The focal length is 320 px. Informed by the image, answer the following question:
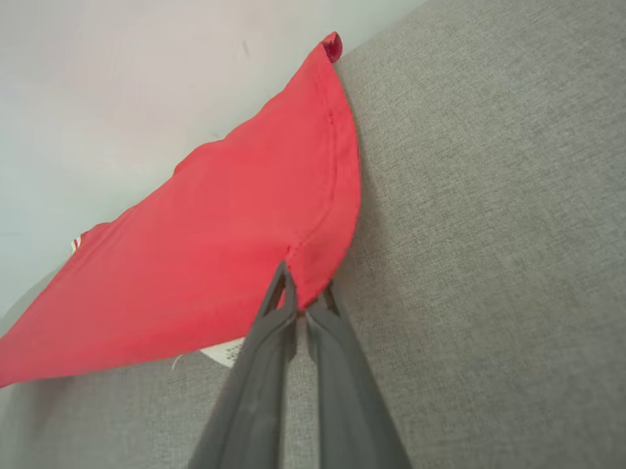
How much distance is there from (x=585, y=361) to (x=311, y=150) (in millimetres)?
158

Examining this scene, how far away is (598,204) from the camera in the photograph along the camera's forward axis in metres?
0.113

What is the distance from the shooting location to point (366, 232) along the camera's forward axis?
0.159m

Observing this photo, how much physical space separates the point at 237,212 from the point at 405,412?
142 millimetres

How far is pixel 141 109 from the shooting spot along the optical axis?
0.413 metres

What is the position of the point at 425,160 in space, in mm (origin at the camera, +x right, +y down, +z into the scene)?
(56, -37, 159)

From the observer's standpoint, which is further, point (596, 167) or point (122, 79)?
point (122, 79)

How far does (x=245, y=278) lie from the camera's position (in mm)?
169

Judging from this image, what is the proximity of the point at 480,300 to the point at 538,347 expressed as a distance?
23 millimetres

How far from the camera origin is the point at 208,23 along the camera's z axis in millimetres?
342

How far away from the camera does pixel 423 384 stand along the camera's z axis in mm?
120

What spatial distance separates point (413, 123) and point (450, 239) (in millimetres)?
74

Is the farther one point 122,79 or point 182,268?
point 122,79

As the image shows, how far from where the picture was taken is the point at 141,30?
33.8cm

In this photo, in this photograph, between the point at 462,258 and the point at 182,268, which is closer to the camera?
the point at 462,258

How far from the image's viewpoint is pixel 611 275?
10.3 cm

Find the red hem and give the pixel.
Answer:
[313, 260]

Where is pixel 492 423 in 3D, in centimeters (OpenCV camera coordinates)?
(5.9, 6.2, 10.4)
